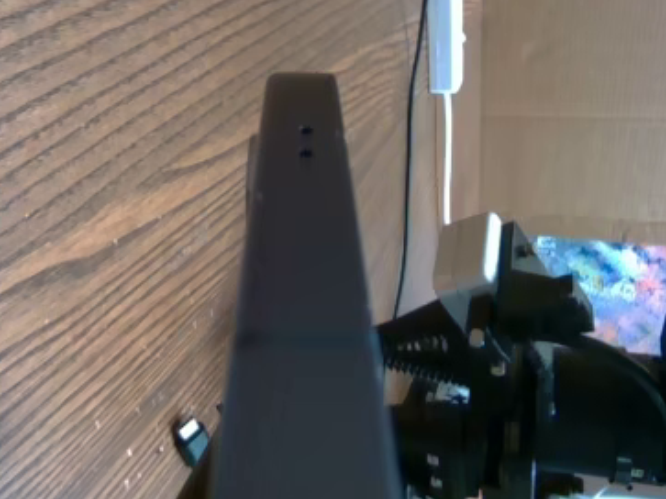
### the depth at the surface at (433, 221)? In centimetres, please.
68.7 cm

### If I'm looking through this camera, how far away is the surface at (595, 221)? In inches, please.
40.7 in

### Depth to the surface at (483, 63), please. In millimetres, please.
967 mm

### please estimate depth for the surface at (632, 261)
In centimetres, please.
104.7 cm

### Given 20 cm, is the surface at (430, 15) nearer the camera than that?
No

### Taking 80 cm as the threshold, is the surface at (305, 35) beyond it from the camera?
No

